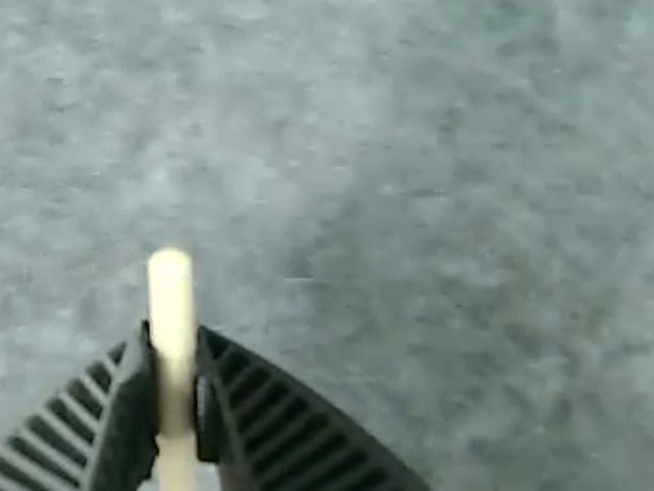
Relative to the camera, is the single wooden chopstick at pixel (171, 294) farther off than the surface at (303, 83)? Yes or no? No.
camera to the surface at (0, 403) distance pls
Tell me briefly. 20.7 centimeters from the camera.
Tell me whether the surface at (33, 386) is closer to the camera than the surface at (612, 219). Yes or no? Yes.
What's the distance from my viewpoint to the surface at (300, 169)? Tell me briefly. Around 24.2 centimeters.
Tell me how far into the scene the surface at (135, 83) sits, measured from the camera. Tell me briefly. 24.2 centimeters or so.
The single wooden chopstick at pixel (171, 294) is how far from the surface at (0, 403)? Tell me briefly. My estimate is 10.5 centimeters.
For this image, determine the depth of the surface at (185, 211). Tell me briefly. Close to 23.2 centimeters.
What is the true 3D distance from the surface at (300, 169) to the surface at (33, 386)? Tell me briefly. Around 9.1 centimeters, point to point.
